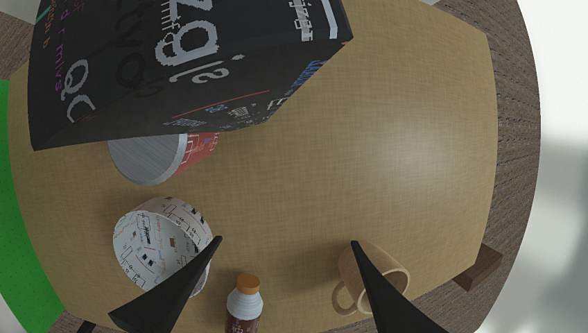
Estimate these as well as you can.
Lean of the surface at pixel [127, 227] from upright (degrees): 3 deg
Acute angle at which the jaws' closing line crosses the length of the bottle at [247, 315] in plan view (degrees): 77 deg
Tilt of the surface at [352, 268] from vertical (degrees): 3 deg
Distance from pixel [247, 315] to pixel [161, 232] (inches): 6.2 inches
